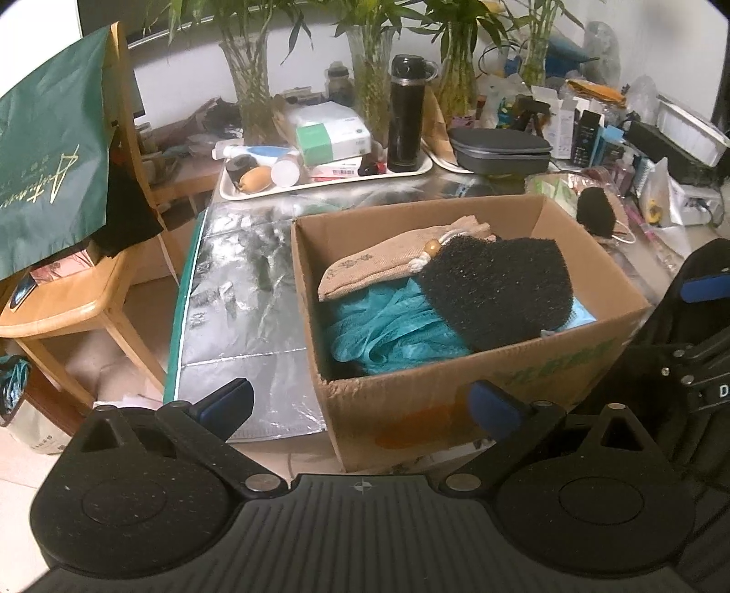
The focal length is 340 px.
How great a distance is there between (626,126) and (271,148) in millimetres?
878

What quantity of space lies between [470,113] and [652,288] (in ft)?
1.881

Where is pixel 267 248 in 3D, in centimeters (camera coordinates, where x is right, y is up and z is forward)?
(-14.6, 8.5, 50.0)

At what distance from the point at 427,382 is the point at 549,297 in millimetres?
104

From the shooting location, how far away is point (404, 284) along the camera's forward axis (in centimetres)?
22.6

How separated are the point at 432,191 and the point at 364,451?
0.509m

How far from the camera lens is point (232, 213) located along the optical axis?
0.568 metres

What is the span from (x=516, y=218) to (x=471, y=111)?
0.558m

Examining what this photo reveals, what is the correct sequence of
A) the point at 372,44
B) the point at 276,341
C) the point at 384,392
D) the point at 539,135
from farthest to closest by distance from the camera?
1. the point at 539,135
2. the point at 372,44
3. the point at 276,341
4. the point at 384,392

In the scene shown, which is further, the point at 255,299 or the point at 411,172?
the point at 411,172

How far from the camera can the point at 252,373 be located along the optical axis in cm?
36.4

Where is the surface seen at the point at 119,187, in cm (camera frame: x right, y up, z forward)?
(-55.4, 26.5, 58.9)

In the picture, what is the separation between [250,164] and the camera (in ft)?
1.978

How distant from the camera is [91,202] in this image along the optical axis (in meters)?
0.460

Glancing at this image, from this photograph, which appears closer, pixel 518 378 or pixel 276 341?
pixel 518 378

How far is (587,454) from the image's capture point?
6.0cm

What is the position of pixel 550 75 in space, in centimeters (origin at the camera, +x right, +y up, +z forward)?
(69.4, 84.4, 89.7)

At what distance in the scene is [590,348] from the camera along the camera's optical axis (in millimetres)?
205

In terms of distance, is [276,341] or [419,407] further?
[276,341]

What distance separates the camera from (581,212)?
51.8 cm

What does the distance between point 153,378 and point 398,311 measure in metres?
0.683

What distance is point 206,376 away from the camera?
14.21 inches

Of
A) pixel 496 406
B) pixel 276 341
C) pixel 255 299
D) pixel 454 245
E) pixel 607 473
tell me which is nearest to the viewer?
pixel 607 473
